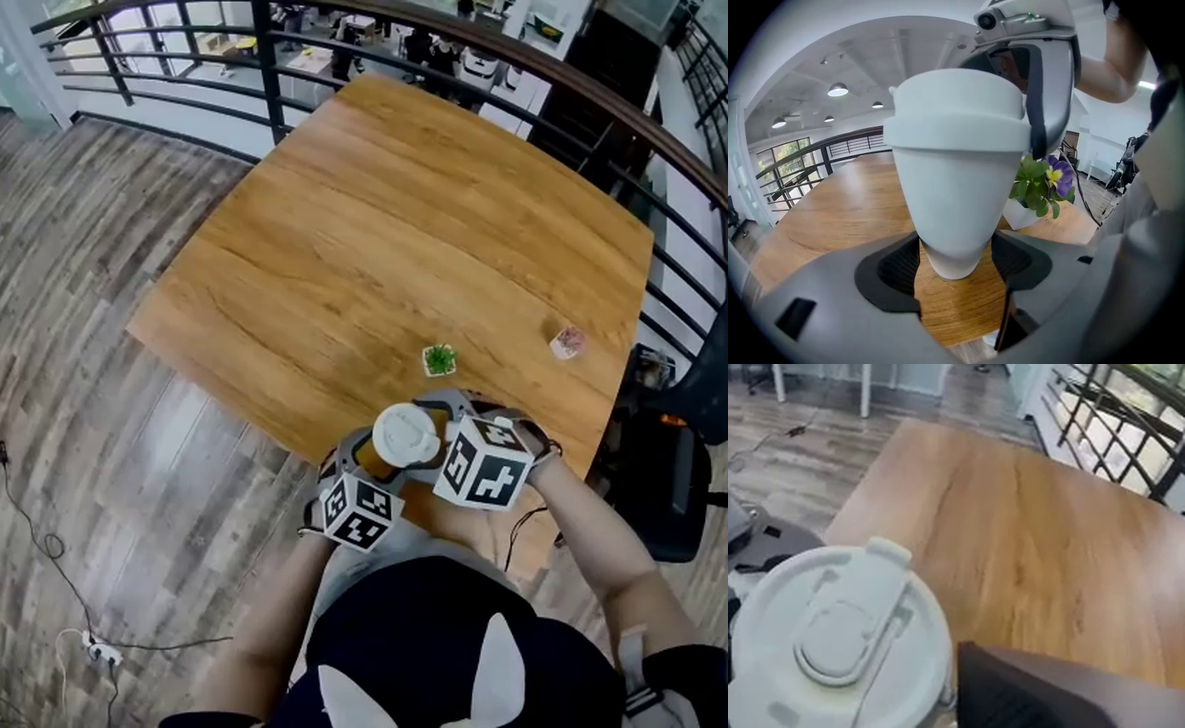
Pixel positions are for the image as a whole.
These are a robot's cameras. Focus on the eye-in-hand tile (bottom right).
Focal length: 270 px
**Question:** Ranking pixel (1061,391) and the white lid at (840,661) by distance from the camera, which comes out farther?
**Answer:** Pixel (1061,391) is further.

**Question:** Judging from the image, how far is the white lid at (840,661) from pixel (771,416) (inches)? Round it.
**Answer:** Best guess: 100 in.

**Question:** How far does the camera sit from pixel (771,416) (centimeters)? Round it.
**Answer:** The depth is 176 cm.

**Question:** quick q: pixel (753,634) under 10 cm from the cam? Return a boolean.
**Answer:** true

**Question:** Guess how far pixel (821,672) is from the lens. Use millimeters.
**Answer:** Around 73 mm.

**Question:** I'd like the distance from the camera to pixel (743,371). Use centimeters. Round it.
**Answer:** 226 cm from the camera.

